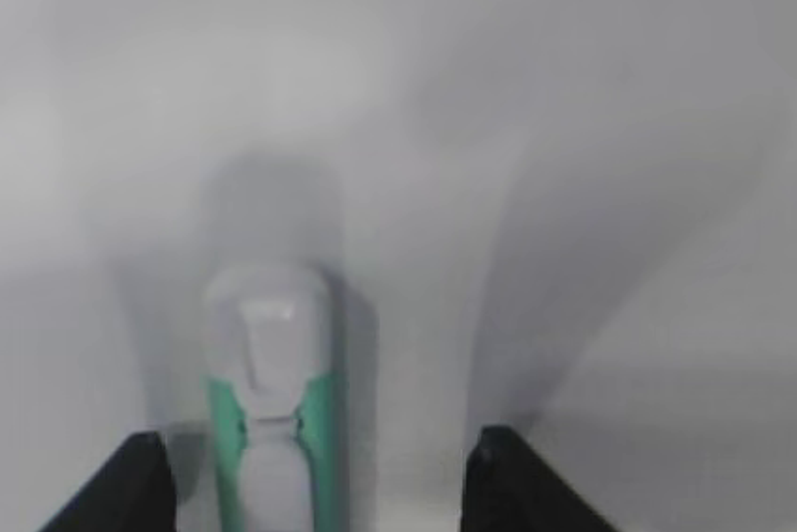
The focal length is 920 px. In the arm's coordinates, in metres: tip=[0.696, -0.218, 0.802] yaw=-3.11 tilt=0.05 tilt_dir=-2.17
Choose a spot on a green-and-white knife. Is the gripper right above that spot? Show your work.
Green-and-white knife: at (277, 489)
Going straight down, the gripper lands at: (314, 456)
Gap right in the image ≈ -0.004 m
Gap up in the image ≈ 0.001 m
Image right, in the arm's axes = (cos(yaw), sin(yaw)) = (cos(-3.11), sin(-3.11)) = (-1.000, -0.032)
Image up, in the arm's axes = (-sin(yaw), cos(yaw)) = (0.032, -1.000)
Move = gap right × image right + gap up × image up = -0.004 × (-1.000, -0.032) + 0.001 × (0.032, -1.000) = (0.004, -0.001) m
Target = tip + move = (0.696, -0.218) + (0.004, -0.001) = (0.700, -0.219) m
Distance to move = √(0.004² + (-0.001)²) = 0.004 m
Lined up (within 0.02 m)? 0.004 < 0.02, so yes
